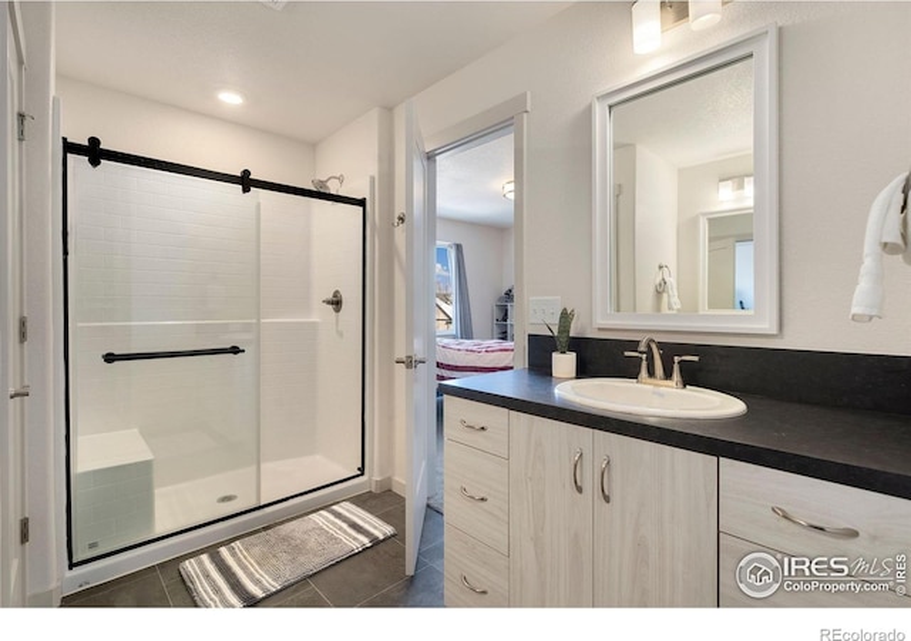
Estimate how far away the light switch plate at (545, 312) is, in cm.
185.0
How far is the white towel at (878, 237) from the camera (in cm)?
85.7
